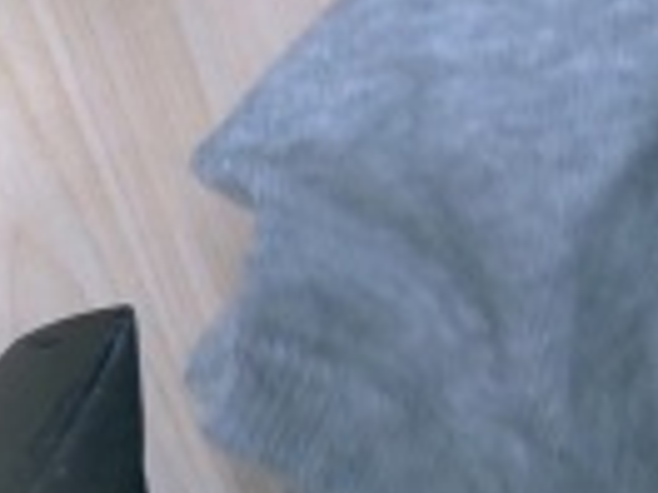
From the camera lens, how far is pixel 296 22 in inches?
7.32

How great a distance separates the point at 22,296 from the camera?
186 millimetres

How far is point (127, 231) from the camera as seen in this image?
0.184m

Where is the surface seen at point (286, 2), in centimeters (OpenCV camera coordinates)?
(-0.7, -4.1, 18.7)

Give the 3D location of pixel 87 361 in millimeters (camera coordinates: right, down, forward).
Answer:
(-20, 10, 90)

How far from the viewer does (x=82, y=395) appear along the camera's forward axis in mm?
85

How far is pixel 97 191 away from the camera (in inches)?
7.34

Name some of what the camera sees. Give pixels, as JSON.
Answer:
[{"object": "grey sock", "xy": [540, 390]}]

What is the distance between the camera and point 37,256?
18.6 centimetres

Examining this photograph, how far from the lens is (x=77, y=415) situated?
0.083m

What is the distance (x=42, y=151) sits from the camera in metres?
0.189
